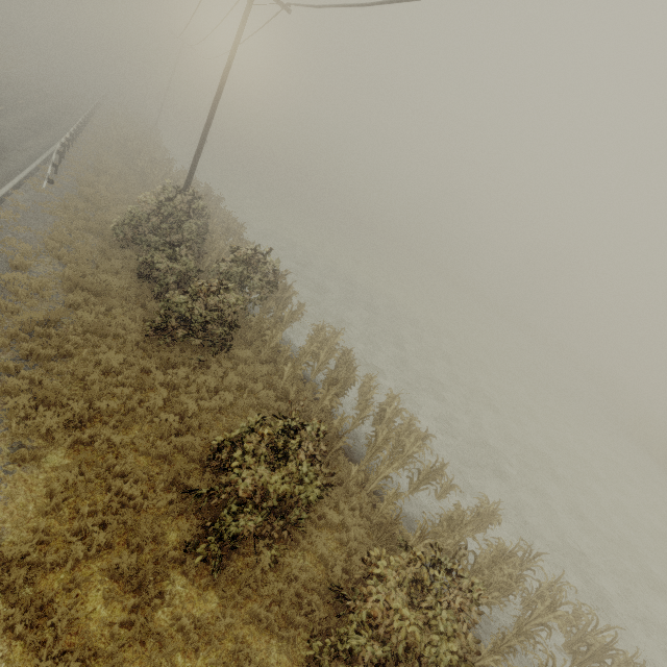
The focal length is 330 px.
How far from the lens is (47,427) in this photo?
23.2ft

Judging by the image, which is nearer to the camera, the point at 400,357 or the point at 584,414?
the point at 400,357

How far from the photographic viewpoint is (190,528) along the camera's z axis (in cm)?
672

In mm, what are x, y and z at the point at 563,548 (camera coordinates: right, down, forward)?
(9135, 8555, 13258)

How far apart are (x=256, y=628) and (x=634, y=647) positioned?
12.8 metres

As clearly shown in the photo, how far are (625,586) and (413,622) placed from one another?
13.3 m

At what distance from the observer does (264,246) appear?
2811cm

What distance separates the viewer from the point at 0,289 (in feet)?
32.7

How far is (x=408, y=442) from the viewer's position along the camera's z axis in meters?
11.6

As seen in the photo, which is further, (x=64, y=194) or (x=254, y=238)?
(x=254, y=238)

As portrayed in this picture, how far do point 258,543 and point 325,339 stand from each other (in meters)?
9.31

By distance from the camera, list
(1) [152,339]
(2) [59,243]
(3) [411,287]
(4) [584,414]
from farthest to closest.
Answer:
(3) [411,287], (4) [584,414], (2) [59,243], (1) [152,339]

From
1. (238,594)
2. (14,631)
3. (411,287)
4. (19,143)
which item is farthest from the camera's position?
(411,287)

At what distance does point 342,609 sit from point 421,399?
40.4 ft

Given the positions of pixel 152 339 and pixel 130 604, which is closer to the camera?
pixel 130 604

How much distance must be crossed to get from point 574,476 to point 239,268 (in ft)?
72.0

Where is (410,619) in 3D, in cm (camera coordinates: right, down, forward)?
(130, 484, 564)

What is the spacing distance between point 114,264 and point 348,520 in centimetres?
1298

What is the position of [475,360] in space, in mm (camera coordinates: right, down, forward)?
(12924, 2414, 30297)
